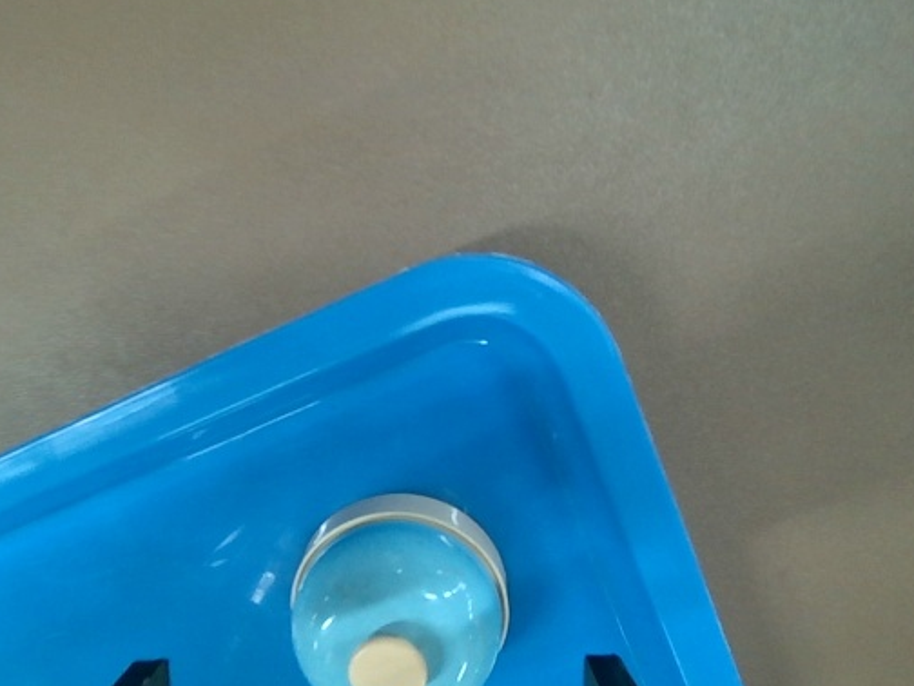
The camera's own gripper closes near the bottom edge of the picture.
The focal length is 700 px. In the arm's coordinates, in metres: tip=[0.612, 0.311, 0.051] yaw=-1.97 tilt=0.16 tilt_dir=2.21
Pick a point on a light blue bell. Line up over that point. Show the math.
Light blue bell: pixel (398, 619)
Going straight down, the gripper lands at: (382, 645)
Gap right in the image ≈ 0.003 m
Gap up in the image ≈ 0.005 m
Image right, in the arm's axes = (cos(yaw), sin(yaw)) = (cos(-1.97), sin(-1.97)) = (-0.389, -0.921)
Image up, in the arm's axes = (-sin(yaw), cos(yaw)) = (0.921, -0.389)
Move = gap right × image right + gap up × image up = 0.003 × (-0.389, -0.921) + 0.005 × (0.921, -0.389) = (0.003, -0.005) m
New position = tip + move = (0.612, 0.311) + (0.003, -0.005) = (0.615, 0.306) m
Length of the move = √(0.003² + (-0.005)²) = 0.006 m
Lined up before moving (within 0.02 m)? 0.006 < 0.02, so yes
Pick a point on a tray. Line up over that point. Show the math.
Tray: pixel (564, 323)
Going straight down, the gripper lands at: (382, 645)
Gap right in the image ≈ 0.043 m
Gap up in the image ≈ 0.078 m
Image right, in the arm's axes = (cos(yaw), sin(yaw)) = (cos(-1.97), sin(-1.97)) = (-0.389, -0.921)
Image up, in the arm's axes = (-sin(yaw), cos(yaw)) = (0.921, -0.389)
Move = gap right × image right + gap up × image up = 0.043 × (-0.389, -0.921) + 0.078 × (0.921, -0.389) = (0.055, -0.070) m
New position = tip + move = (0.612, 0.311) + (0.055, -0.070) = (0.667, 0.241) m
Length of the move = √(0.055² + (-0.070)²) = 0.089 m
Lined up before moving (within 0.02 m)? 0.089 ≥ 0.02, so no
